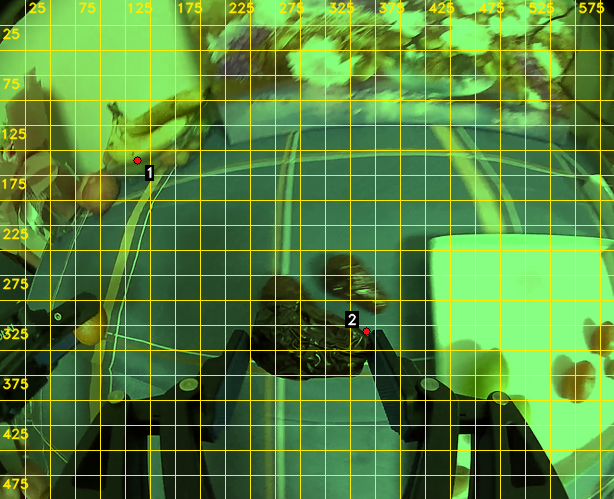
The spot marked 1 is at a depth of 12.9 inches.
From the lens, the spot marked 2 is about 7.3 inches away.
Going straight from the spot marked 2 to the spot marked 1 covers 16.0 inches.
